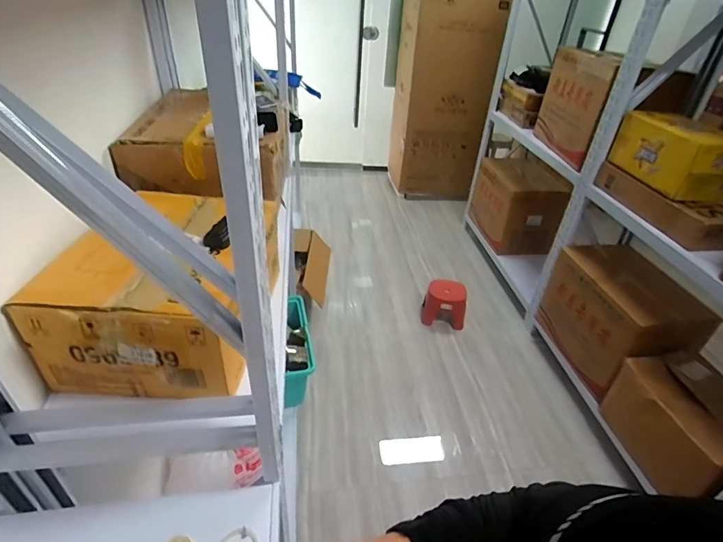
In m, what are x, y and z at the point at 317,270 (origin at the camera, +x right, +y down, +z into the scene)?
(-0.252, 0.000, 2.526)

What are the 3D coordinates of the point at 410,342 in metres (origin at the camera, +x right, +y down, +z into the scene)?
(0.284, 0.412, 2.371)

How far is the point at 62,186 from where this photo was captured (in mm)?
383

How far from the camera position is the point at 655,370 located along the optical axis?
5.036 feet

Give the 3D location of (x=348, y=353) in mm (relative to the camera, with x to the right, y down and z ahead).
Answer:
(-65, 456, 2317)

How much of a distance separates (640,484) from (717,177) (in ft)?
3.82

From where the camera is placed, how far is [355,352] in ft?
7.66

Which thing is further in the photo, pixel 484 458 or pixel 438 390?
pixel 438 390

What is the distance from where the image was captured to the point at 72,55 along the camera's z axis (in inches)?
41.51

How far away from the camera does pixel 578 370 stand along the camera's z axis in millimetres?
1962

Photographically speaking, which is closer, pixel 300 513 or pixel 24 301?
pixel 24 301

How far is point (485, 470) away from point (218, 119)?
71.71 inches

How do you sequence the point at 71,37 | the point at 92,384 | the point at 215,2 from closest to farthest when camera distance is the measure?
the point at 215,2, the point at 92,384, the point at 71,37

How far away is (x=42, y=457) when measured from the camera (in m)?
0.62

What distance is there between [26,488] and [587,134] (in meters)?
2.56

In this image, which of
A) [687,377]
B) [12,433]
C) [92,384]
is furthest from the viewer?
[687,377]

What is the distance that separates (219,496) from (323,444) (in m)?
1.21

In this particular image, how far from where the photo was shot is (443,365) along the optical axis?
2115 mm

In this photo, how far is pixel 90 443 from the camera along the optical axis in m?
0.62

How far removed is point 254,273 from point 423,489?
1.54 meters

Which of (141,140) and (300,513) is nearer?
(141,140)

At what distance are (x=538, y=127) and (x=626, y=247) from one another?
0.98m

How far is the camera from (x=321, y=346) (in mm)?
2252
